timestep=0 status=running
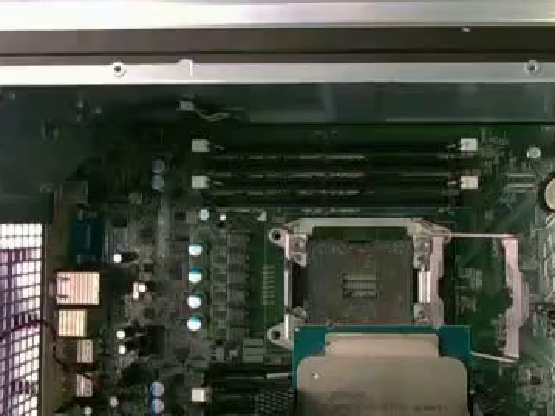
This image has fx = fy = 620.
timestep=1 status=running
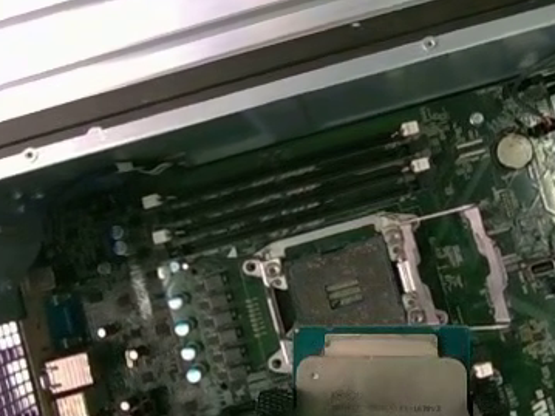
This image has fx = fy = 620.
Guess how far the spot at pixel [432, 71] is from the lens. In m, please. 0.267 meters.
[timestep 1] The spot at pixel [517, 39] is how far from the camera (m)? 0.202 meters.
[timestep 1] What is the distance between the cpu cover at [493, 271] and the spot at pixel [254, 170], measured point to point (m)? 0.145 meters.
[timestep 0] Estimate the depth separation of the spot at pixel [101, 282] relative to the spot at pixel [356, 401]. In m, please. 0.182 meters.
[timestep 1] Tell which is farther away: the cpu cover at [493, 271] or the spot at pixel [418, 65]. The cpu cover at [493, 271].
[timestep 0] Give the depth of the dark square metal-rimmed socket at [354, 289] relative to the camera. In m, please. 0.343 meters.
